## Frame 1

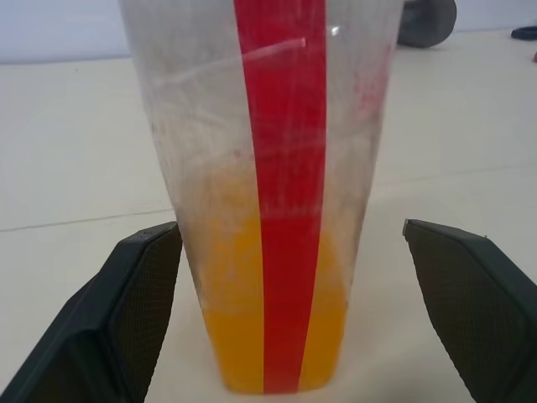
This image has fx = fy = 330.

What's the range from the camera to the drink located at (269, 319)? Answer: 82 millimetres
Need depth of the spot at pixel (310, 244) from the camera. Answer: 70 millimetres
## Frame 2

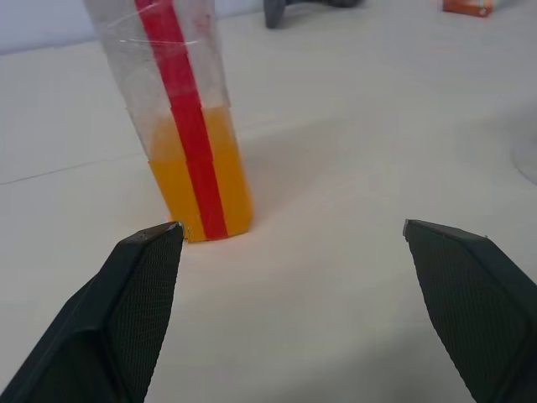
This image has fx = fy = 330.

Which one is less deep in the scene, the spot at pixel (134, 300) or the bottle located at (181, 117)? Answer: the spot at pixel (134, 300)
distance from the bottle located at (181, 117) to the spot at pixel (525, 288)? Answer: 137 millimetres
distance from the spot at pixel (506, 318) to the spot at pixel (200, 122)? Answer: 134 millimetres
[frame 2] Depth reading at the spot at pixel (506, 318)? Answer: 61 millimetres
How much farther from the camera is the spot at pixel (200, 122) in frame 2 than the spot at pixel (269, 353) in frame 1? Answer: 64 millimetres
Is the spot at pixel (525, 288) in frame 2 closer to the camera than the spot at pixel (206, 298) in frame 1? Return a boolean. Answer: true
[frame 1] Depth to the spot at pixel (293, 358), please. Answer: 94 millimetres
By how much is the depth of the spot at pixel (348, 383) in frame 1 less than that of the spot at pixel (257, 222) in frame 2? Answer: 88 millimetres
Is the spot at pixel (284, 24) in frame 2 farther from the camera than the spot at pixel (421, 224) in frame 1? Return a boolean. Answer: true
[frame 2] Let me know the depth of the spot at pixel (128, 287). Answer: 64 millimetres
